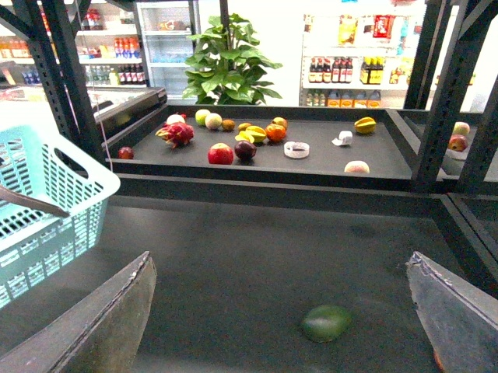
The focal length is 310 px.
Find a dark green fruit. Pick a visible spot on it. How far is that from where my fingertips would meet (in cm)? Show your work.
Where the fingertips would meet: pixel (273, 259), depth ≈ 10.0 cm
Dark green fruit: pixel (327, 323), depth ≈ 53.0 cm
Forward = object depth − fingertip depth = 53.0 − 10.0 = 43.0 cm
Right of the fingertips ≈ 12.6 cm
Down from the fingertips ≈ 20.7 cm
Distance = √(forward² + right² + down²) = √(43.0² + 12.6² + 20.7²) = 49.4 cm
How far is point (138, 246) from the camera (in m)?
0.774
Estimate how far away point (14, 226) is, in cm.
64.2
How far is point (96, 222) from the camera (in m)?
0.529
